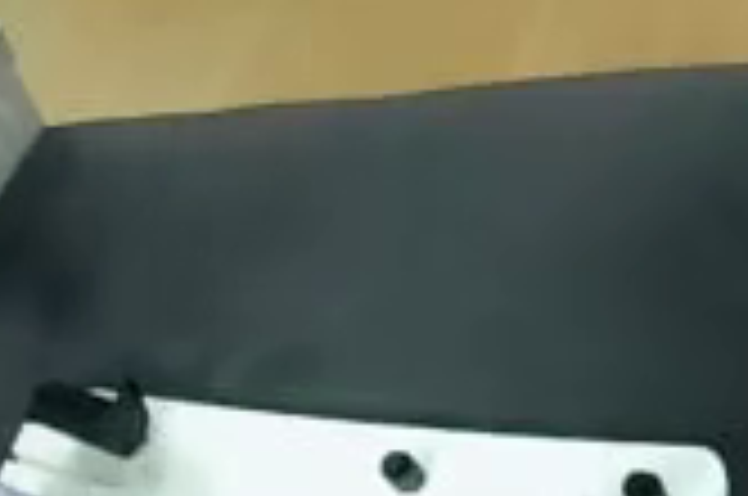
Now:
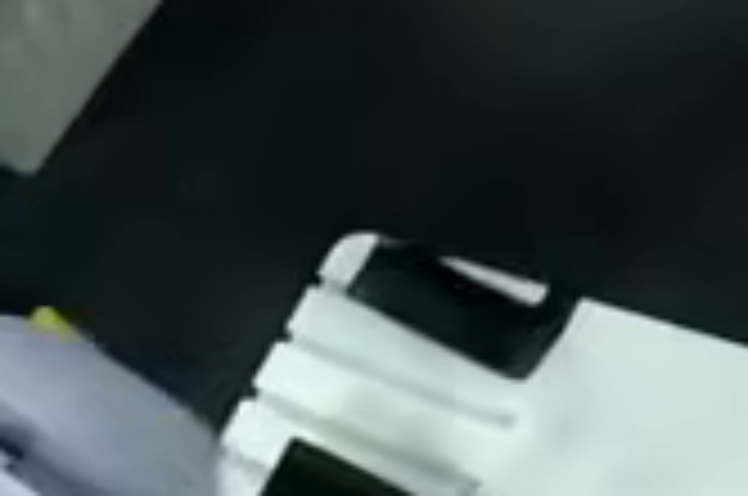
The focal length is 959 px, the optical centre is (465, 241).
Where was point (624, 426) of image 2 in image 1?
[189, 477]
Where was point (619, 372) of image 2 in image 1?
[189, 443]
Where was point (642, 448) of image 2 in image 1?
[198, 489]
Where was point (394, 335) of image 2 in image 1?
[69, 446]
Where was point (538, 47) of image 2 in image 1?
[178, 241]
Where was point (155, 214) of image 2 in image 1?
out of view
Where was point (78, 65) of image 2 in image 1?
out of view
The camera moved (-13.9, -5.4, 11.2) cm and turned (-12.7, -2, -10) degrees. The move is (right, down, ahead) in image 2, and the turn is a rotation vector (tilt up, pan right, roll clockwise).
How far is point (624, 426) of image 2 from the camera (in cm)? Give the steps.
Match in image 1: (189, 477)
Lens distortion: too large to triangulate
Depth by eye ~ 23.9 cm
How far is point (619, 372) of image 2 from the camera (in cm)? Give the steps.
Match in image 1: (189, 443)
Lens distortion: too large to triangulate
Depth by eye ~ 24.8 cm
